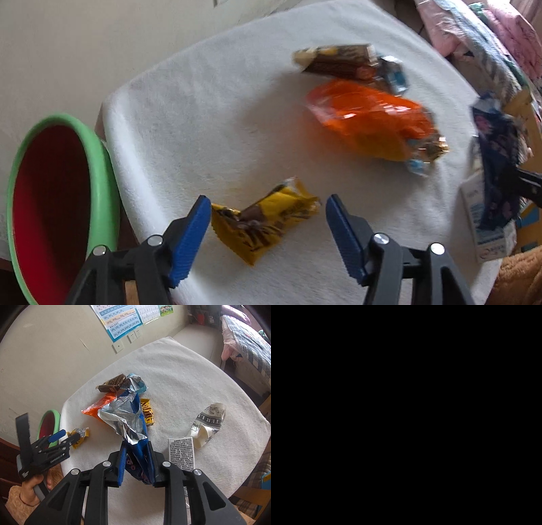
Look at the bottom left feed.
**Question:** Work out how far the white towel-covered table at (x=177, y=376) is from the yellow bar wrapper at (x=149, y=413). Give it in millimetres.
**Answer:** 137 millimetres.

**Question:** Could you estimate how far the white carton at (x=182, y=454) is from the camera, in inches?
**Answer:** 5.1 inches.

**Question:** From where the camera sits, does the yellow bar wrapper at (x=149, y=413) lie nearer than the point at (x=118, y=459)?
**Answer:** No.

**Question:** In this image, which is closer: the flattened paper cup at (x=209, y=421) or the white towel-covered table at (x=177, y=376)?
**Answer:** The flattened paper cup.

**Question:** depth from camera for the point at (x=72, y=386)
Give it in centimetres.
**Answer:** 56.6 centimetres.

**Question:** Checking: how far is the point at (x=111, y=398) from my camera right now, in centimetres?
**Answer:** 23.0 centimetres.

